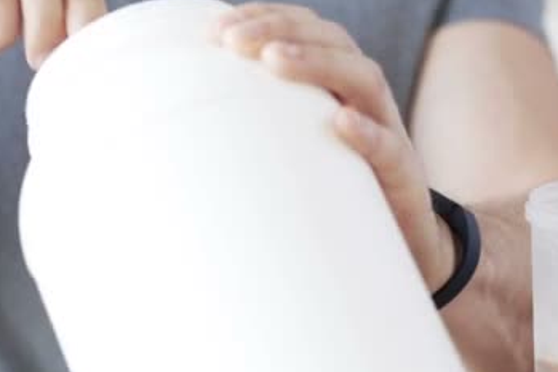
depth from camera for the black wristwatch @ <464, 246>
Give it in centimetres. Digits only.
98.9
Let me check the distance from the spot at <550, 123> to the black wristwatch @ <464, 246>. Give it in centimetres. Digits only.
44.4
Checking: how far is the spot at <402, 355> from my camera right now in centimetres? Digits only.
72.0
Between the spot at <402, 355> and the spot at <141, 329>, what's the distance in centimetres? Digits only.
10.2
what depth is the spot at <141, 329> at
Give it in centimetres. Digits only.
71.8
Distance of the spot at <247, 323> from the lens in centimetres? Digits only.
70.7
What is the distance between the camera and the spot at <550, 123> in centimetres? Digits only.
141.2
